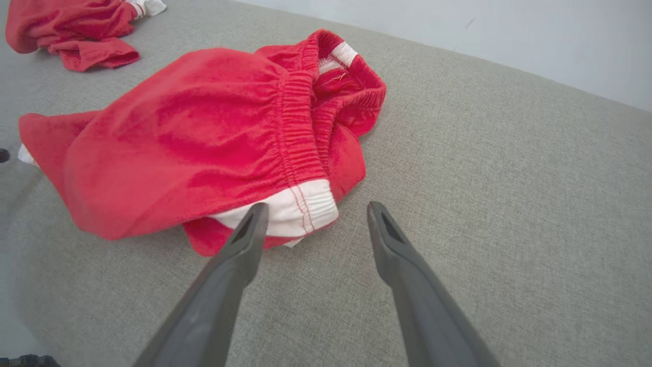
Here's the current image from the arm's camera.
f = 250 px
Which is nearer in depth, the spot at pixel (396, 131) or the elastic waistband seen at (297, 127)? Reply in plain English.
In the depth comparison of the spot at pixel (396, 131) and the elastic waistband seen at (297, 127), the closer one is the elastic waistband seen at (297, 127).

